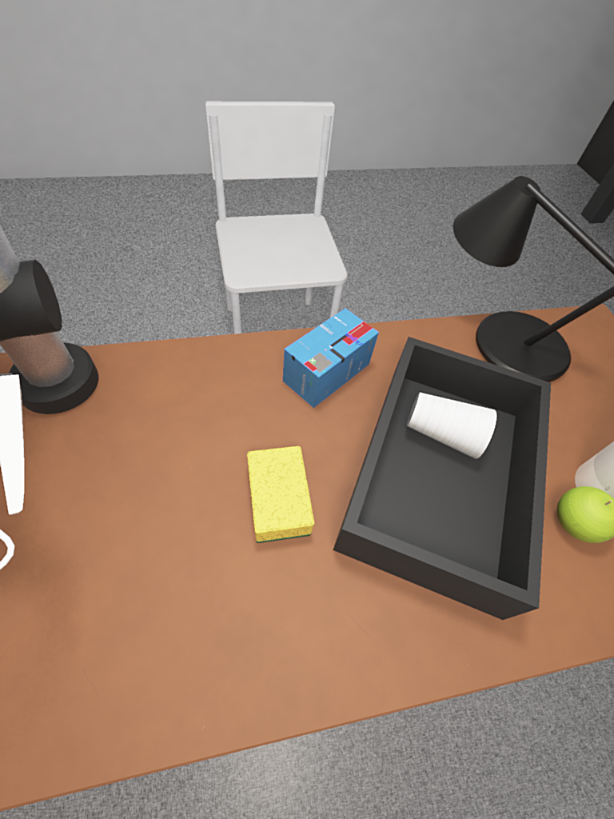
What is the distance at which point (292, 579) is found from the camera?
470 millimetres

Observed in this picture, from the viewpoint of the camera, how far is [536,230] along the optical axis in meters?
2.627

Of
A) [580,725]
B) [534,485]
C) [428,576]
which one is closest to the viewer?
[428,576]

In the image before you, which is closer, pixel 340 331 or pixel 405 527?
pixel 405 527

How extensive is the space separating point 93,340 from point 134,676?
1.719 m

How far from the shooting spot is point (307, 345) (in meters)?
0.574

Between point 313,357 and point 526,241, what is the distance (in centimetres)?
256.7

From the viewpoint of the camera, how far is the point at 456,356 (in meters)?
0.581

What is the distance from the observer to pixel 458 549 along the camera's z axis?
1.646ft

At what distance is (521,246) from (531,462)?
326 millimetres

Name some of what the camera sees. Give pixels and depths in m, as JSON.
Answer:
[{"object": "box", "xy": [328, 357], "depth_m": 0.565}, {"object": "cup", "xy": [453, 423], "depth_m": 0.534}]

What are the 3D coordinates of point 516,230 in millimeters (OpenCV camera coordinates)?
(293, -250, 588)

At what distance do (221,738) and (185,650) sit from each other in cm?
8.3

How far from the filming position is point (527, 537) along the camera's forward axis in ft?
1.474

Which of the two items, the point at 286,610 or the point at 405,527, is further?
the point at 405,527

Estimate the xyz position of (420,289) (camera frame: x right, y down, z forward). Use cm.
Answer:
(59.6, -62.9, 221.1)

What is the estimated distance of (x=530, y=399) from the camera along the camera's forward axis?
1.921 ft

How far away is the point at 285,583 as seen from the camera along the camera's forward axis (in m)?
0.467
